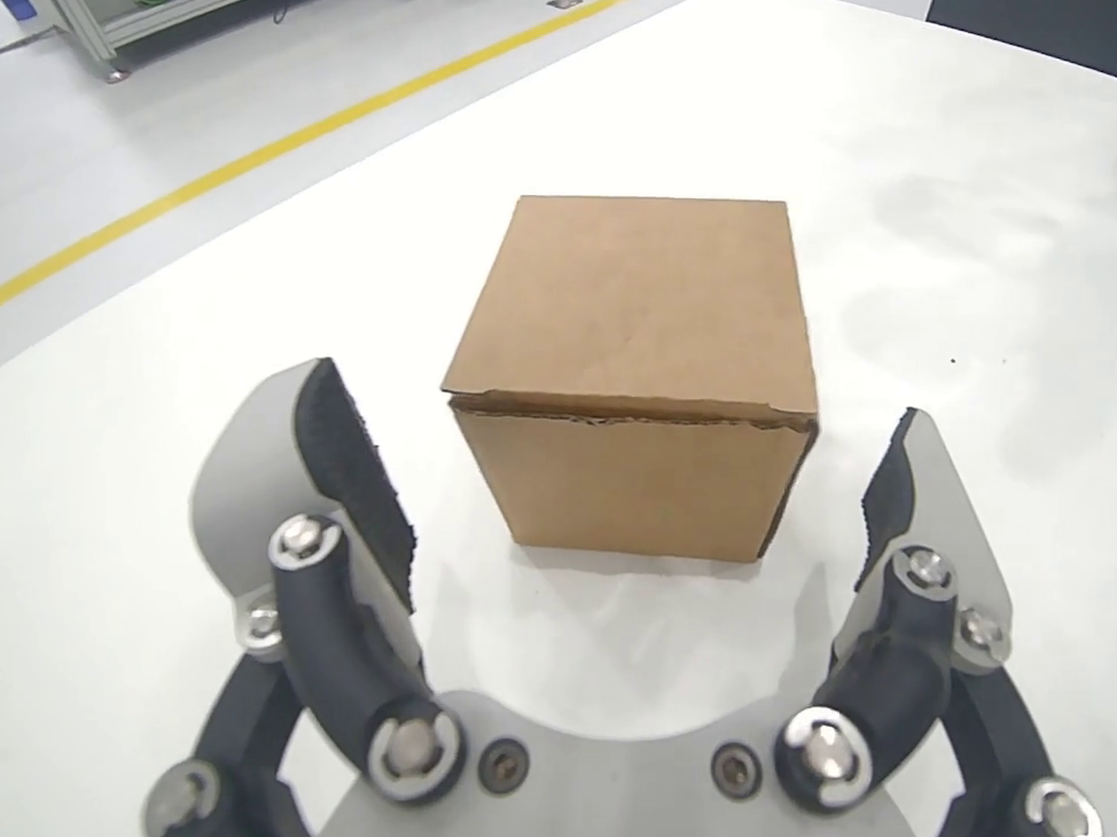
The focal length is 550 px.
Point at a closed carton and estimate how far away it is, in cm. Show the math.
Position in the image: (638, 382)
Endpoints: (446, 374), (816, 384)
Size in the image = √((816 - 446)² + (384 - 374)²) = 370 px
Real size ≈ 8.3 cm
Depth = focal length · real size / size in the image = 550 · 8.3 / 370 = 12.3 cm
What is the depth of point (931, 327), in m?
0.24
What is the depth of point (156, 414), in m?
0.23
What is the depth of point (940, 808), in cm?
13.7
